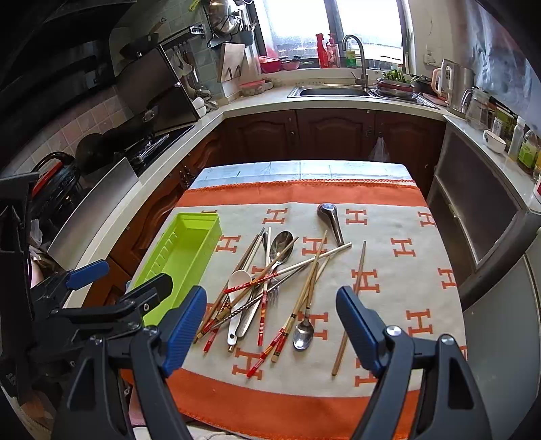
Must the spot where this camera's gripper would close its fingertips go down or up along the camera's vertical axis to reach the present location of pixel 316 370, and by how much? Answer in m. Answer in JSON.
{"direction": "down", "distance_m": 0.151}

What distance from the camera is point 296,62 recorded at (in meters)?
1.02

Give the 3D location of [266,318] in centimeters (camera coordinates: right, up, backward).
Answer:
(-0.7, -13.1, -30.0)

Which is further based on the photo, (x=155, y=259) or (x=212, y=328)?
(x=155, y=259)

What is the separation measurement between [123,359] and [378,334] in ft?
0.38

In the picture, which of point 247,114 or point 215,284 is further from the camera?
point 247,114

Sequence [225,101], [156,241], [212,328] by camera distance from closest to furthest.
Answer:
[212,328] → [156,241] → [225,101]

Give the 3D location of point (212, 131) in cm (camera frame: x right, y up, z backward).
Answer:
(-26.3, 45.3, -81.6)

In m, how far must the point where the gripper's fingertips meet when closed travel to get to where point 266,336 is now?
0.19

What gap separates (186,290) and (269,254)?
0.528ft

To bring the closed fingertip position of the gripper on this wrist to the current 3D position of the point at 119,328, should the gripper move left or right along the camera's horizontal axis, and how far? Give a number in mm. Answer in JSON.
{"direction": "left", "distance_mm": 83}

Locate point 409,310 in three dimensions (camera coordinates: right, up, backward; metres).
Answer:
(0.218, -0.122, -0.255)

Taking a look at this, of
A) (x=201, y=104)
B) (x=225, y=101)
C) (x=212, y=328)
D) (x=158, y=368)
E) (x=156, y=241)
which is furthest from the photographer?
(x=225, y=101)

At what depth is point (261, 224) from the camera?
0.44 meters

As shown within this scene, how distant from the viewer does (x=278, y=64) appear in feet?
3.45

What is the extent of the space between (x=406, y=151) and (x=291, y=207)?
0.78 meters

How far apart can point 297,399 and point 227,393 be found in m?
0.10

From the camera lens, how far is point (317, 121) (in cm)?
82.1

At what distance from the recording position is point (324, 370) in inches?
9.04

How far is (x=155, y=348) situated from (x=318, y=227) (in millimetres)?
368

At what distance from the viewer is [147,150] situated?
669mm

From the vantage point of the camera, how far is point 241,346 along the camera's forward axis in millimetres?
274

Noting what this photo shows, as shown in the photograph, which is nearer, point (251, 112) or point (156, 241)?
point (156, 241)

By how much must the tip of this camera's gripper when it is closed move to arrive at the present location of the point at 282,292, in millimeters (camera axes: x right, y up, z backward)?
(18, -60, -196)

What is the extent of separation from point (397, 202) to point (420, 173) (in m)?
0.69

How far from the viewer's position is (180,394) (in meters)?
0.22

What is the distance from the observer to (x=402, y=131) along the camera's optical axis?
0.73m
